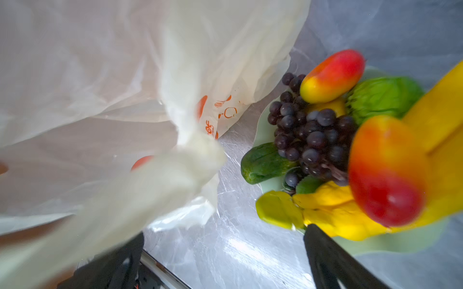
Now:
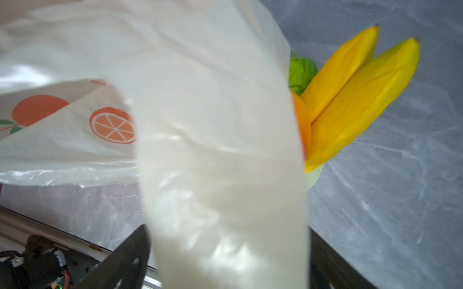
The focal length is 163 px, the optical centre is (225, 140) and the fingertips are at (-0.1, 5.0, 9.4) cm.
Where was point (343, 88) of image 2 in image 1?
out of view
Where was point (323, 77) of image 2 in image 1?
[439, 97]
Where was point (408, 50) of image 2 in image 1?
out of view
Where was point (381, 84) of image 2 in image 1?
out of view
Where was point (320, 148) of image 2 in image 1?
[449, 192]
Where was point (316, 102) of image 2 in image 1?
[432, 129]
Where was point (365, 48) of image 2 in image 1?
out of view
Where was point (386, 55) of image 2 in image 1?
out of view
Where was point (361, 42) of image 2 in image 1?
out of view
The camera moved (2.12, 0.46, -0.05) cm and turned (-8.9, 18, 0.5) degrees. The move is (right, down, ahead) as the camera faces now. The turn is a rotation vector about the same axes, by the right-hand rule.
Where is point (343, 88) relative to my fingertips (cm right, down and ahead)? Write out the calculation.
Match in image 1: out of view, so can't triangulate
Depth by eye ≈ 15.5 cm
Right of the camera ≈ 11.3 cm
Down from the camera ≈ -4.6 cm
From the fingertips = (right, down, depth) - fingertips = (11.3, -4.6, 15.5) - (-0.1, 5.0, 9.4) = (11.4, -9.6, 6.1) cm
Is that point where the fingertips would close? no
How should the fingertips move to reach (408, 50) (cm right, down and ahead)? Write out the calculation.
Match in image 1: out of view, so can't triangulate
Depth by eye ≈ 11.9 cm
Right of the camera ≈ 13.4 cm
Down from the camera ≈ -6.1 cm
From the fingertips = (right, down, depth) - fingertips = (13.4, -6.1, 11.9) - (-0.1, 5.0, 9.4) = (13.5, -11.1, 2.5) cm
Is that point where the fingertips would close? no
